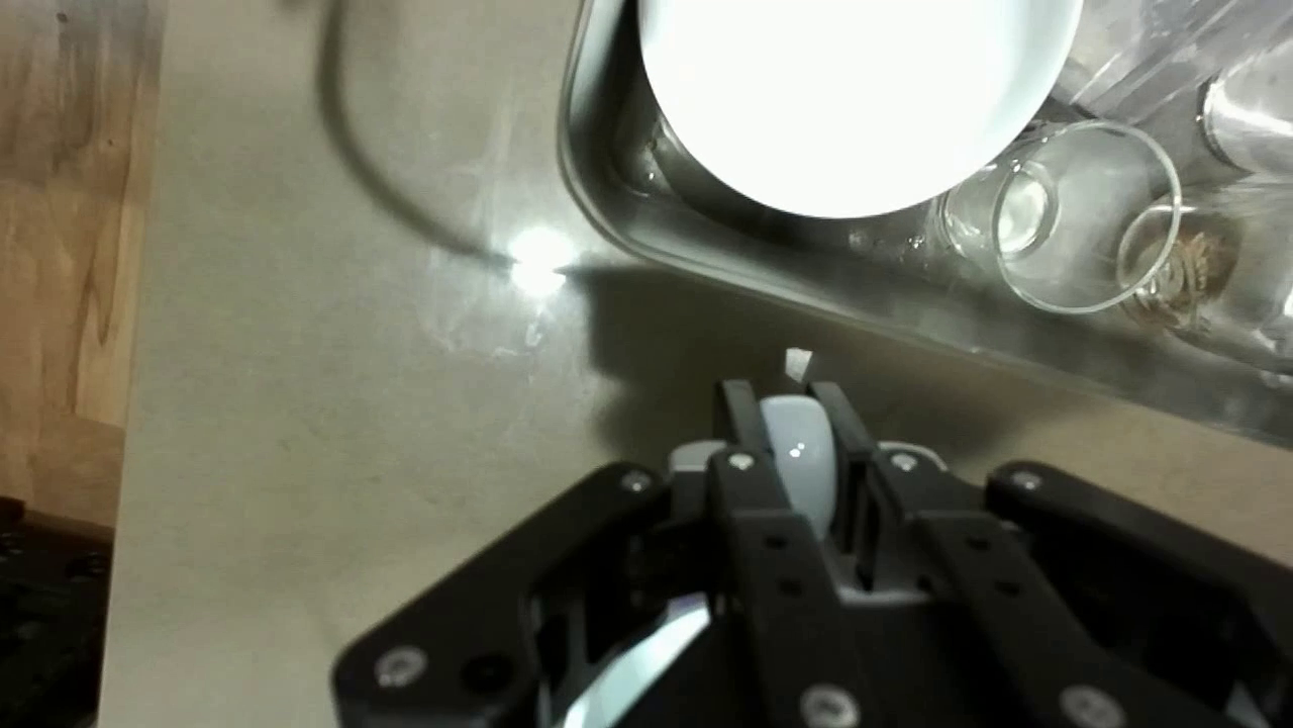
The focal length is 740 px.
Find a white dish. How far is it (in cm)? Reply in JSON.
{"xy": [841, 102], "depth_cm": 28.8}
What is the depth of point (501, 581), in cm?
9.6
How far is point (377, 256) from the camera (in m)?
0.192
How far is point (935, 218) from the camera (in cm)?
36.2
